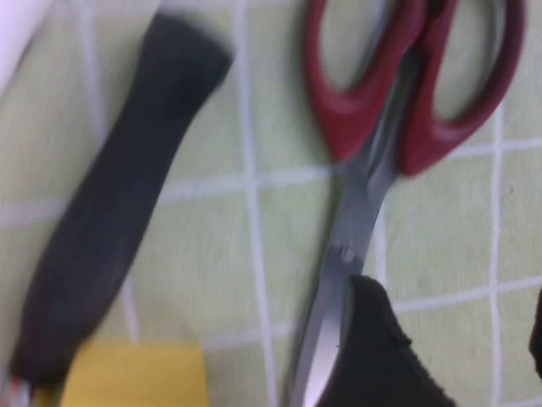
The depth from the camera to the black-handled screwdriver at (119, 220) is 141 millimetres.
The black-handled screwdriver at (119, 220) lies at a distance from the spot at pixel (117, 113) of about 30 millimetres.
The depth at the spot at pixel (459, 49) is 156 millimetres.
